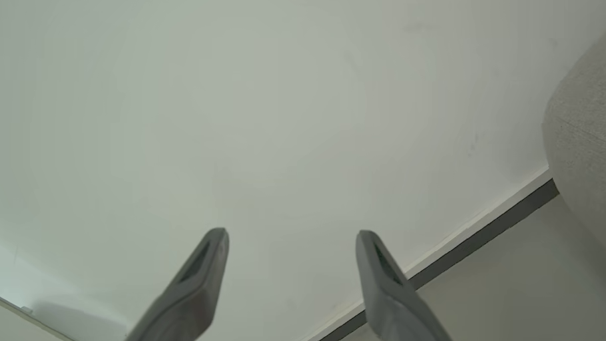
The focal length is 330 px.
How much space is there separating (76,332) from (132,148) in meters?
0.702

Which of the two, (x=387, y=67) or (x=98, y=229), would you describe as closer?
(x=387, y=67)

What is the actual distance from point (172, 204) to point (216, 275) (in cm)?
68.1

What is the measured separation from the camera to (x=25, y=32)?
0.584m

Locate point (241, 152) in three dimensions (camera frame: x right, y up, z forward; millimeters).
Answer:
(-122, 34, 655)

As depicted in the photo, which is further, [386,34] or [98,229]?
[98,229]

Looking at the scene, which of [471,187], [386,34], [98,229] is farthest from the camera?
[98,229]

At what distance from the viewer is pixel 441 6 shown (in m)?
0.537

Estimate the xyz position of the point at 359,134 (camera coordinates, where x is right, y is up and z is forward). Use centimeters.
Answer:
(10.5, 6.6, 62.6)

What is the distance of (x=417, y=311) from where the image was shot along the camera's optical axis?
0.074m

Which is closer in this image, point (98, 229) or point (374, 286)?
point (374, 286)

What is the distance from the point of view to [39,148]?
0.676m

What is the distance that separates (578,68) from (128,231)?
84.6 centimetres

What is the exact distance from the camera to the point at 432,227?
2.284 ft

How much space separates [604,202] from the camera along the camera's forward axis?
0.284 metres

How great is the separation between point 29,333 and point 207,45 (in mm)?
794

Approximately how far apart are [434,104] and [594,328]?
1.389ft

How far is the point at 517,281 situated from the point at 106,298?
1001mm

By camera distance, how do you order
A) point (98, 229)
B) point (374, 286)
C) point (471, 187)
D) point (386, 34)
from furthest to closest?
point (98, 229) → point (471, 187) → point (386, 34) → point (374, 286)

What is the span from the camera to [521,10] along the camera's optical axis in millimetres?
531

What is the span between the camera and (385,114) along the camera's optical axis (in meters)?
0.608

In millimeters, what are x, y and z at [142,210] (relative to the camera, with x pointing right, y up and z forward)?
(-364, -91, 727)

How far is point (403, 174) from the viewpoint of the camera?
2.134ft
